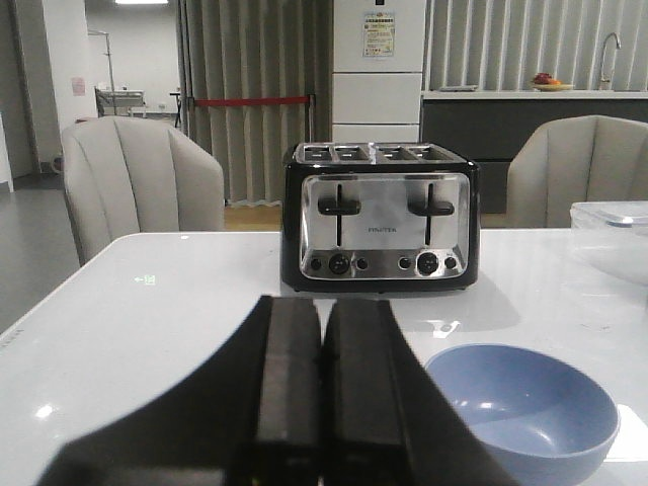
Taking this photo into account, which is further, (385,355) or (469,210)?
(469,210)

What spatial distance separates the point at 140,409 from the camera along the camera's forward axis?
0.236ft

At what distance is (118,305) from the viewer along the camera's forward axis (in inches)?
24.89

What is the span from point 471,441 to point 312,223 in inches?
22.06

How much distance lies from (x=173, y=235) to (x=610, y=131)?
58.26 inches

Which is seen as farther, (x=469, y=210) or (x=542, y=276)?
(x=542, y=276)

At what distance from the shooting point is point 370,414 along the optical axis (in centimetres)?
7.7

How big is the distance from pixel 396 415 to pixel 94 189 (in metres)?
1.471

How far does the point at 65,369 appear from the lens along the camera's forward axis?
49.2cm

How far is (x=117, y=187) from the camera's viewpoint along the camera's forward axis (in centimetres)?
147.3

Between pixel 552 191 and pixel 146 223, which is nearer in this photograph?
pixel 146 223

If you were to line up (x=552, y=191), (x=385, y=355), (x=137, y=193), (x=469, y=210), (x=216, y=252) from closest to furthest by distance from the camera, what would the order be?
(x=385, y=355), (x=469, y=210), (x=216, y=252), (x=137, y=193), (x=552, y=191)

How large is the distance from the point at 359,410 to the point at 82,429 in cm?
41.1

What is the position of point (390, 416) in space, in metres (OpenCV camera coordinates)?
(0.010, 0.030, 0.077)

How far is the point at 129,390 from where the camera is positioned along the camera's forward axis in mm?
459

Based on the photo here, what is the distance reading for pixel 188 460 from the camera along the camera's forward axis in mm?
62

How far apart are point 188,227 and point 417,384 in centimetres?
164.2

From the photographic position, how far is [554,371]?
1.330 feet

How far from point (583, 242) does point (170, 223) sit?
1236 millimetres

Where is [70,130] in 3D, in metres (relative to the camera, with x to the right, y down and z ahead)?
(-0.717, -0.255, 1.410)

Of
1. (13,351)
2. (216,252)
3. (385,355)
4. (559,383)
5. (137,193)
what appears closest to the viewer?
(385,355)

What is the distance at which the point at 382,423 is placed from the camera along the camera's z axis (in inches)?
2.97

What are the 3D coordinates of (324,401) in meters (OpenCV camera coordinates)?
(0.000, 0.030, 0.083)
